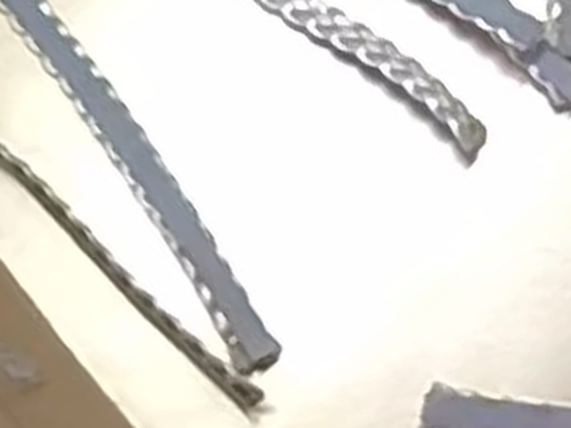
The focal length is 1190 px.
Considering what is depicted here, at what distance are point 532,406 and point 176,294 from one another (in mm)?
104

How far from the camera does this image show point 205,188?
354 mm

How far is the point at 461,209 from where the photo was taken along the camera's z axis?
1.141 ft

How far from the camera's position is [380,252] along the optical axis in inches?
13.68

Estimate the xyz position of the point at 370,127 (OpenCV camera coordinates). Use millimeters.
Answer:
(26, -26, 359)

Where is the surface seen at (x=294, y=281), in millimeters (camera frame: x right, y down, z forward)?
(3, 19, 346)

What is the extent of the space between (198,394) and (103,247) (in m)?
0.051

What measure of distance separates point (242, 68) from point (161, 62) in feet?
0.081

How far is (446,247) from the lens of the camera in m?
0.345

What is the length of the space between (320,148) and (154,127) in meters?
0.050

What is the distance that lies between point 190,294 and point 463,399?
0.082m

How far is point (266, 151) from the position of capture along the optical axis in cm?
35.9

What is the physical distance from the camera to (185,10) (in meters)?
0.369

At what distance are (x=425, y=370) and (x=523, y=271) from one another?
0.040 meters

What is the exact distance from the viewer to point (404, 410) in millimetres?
332

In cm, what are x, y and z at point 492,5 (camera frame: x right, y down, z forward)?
(6.2, -6.2, 35.2)

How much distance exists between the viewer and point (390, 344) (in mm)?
337

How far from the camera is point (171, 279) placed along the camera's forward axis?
0.341m
